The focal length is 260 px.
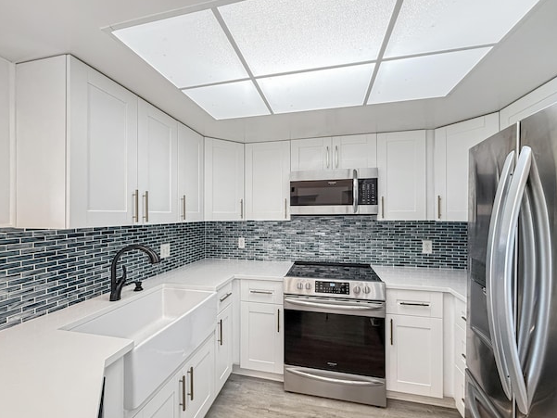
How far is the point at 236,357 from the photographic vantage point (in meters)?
2.26

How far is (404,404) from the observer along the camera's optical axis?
2018 millimetres

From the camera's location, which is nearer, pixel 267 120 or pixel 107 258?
pixel 107 258

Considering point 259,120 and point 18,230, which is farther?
point 259,120

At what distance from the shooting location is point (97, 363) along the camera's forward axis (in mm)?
864

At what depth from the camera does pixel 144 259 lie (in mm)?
2053

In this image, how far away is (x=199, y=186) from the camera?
246 centimetres

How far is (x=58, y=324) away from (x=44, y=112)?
101 centimetres

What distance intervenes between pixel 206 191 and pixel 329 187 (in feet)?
3.89

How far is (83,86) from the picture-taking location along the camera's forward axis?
4.10 feet

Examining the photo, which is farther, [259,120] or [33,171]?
[259,120]

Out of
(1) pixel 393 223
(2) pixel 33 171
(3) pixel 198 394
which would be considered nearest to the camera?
(2) pixel 33 171

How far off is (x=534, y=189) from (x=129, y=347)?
1.45 metres

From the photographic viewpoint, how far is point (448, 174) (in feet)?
7.24

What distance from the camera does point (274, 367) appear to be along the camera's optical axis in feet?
7.20

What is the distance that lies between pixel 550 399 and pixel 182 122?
242cm

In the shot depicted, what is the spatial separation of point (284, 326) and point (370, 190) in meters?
1.40

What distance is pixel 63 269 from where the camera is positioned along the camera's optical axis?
4.75 ft

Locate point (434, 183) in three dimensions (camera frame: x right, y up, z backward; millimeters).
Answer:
(1361, 226, -2319)

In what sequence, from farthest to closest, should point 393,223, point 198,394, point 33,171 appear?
1. point 393,223
2. point 198,394
3. point 33,171

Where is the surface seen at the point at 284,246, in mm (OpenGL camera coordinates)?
(58, -408, -2845)

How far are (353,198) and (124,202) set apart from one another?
1795mm

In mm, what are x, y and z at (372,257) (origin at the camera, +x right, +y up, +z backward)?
(942, -488, -2646)
